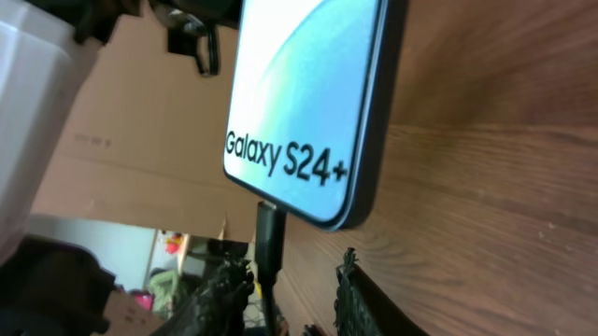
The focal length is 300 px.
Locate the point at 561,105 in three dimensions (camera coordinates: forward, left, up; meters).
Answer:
(0.260, -0.229, 0.053)

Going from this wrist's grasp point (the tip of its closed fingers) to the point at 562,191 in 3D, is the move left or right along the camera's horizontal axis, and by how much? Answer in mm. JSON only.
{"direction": "right", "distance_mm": 218}

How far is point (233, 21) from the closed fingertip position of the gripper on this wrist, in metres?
0.125

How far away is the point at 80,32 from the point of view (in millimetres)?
186

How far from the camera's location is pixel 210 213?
2.717 ft

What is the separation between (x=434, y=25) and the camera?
1.383 ft

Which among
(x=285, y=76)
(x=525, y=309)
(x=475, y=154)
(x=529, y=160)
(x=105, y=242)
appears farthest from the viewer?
(x=105, y=242)

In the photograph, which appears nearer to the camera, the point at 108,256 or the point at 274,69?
the point at 274,69

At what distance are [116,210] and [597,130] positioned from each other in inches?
33.40

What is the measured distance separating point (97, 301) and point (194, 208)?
569mm

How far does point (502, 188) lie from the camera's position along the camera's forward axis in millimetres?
290

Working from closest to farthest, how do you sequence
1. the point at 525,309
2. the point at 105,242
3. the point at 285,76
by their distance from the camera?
the point at 285,76 < the point at 525,309 < the point at 105,242

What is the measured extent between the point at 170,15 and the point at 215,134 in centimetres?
60.3

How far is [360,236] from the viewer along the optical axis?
1.551 ft

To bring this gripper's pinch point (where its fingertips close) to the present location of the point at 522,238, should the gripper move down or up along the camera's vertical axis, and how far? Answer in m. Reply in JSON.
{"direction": "down", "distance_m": 0.029}

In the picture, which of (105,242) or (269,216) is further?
(105,242)

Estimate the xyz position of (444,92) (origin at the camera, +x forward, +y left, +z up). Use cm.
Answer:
(38.0, -18.6, 9.3)

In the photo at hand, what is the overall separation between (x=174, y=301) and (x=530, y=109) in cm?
354.2

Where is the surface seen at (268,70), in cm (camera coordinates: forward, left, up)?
(9.5, 0.9, 3.0)

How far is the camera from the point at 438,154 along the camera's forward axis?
0.368 meters

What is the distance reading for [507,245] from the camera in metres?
0.275

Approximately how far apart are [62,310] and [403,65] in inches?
19.33

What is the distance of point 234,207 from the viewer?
33.58 inches

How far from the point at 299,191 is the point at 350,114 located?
0.024 metres

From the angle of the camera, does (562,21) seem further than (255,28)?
Yes

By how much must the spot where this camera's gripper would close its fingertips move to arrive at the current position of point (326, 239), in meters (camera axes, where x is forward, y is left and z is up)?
(0.465, -0.056, -0.099)

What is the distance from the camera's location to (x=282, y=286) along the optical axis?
26.95 inches
